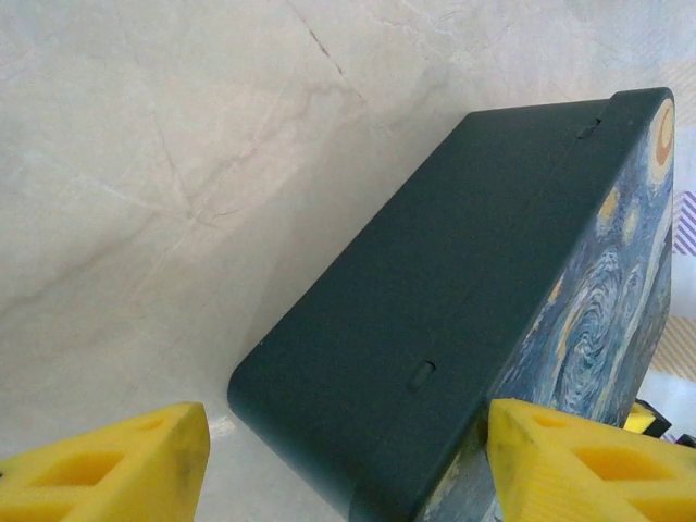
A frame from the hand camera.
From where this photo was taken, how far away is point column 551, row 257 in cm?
11.3
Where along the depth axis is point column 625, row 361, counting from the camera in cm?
17.7
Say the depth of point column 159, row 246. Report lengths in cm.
11.3
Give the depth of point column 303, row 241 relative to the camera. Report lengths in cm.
14.5
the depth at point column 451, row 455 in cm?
8.5
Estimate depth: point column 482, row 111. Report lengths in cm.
19.1
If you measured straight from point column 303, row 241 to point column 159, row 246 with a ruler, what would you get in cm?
4.8
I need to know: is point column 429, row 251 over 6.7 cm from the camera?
yes
